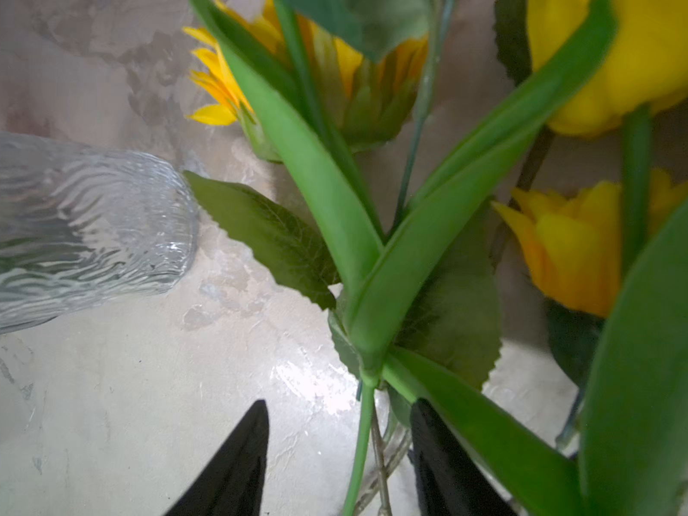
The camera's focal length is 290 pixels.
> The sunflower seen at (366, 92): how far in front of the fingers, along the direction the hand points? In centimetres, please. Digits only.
3.6
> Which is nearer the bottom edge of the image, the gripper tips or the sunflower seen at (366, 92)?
the gripper tips
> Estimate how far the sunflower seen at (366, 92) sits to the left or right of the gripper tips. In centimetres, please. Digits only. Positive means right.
0.7
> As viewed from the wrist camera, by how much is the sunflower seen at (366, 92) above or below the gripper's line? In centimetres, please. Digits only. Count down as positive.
-9.0
